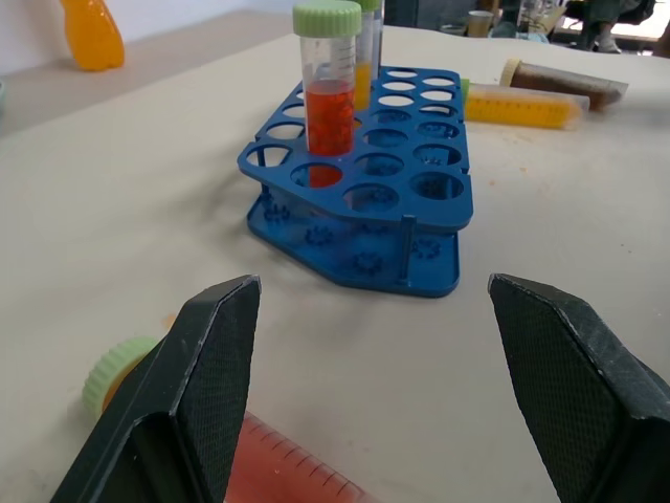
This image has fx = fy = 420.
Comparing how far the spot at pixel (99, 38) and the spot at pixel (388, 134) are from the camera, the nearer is the spot at pixel (388, 134).
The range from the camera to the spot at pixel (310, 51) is 203 mm.
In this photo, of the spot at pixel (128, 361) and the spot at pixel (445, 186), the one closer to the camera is the spot at pixel (128, 361).
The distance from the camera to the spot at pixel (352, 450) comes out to 153 mm.
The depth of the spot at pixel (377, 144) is 270 mm.
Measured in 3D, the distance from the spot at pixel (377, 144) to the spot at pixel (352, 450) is 187 mm.
